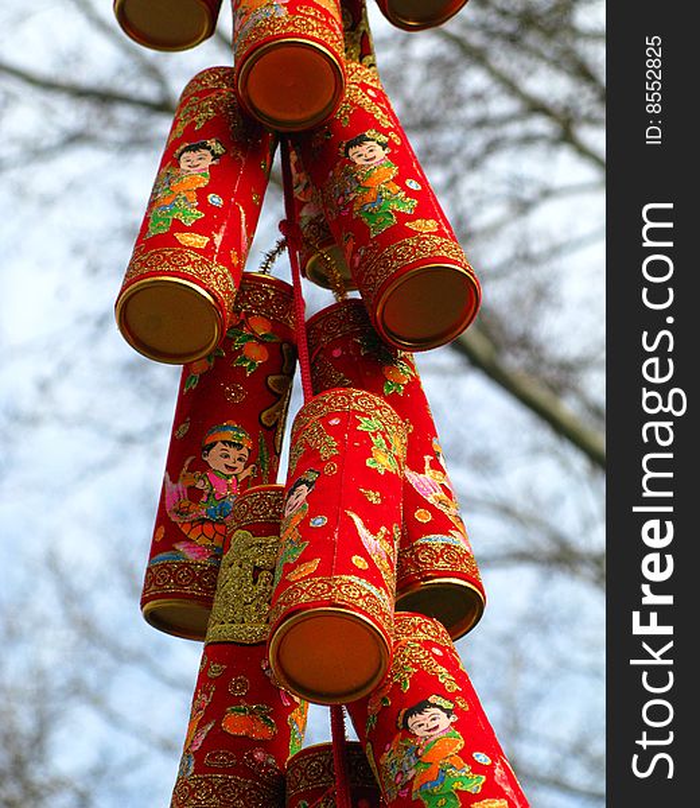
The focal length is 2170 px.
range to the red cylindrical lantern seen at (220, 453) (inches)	43.6
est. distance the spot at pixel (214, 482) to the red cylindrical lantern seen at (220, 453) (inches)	0.6
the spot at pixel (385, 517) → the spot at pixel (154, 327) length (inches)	6.4
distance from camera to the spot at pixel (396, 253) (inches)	42.3
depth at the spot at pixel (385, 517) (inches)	38.7
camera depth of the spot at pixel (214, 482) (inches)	43.4
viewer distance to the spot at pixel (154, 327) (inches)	41.8
